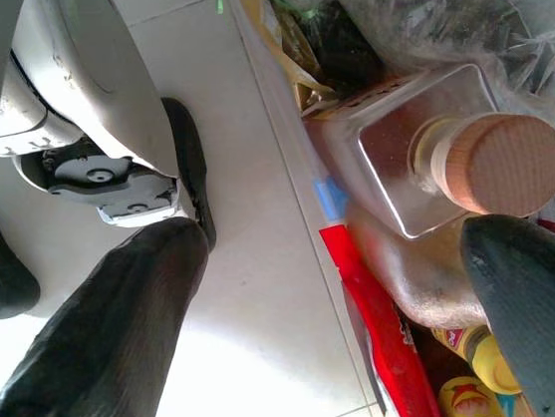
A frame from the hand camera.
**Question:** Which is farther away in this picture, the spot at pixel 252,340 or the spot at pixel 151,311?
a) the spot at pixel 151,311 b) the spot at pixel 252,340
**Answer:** b

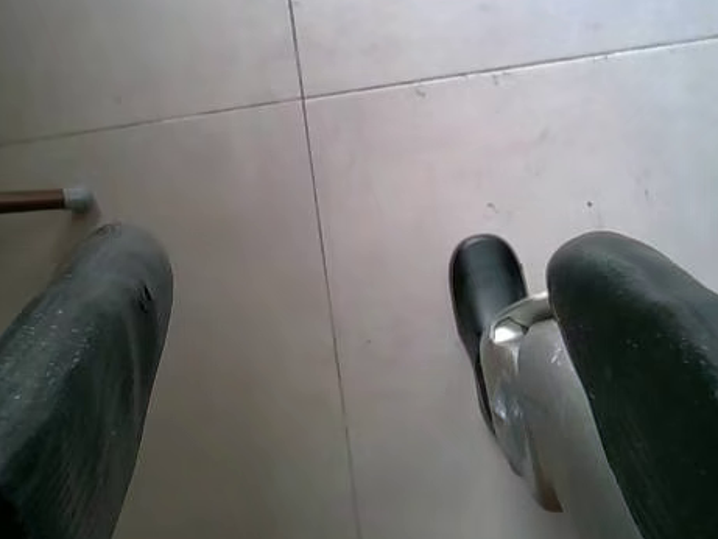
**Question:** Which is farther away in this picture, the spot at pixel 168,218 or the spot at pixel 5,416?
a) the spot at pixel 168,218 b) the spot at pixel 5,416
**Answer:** a

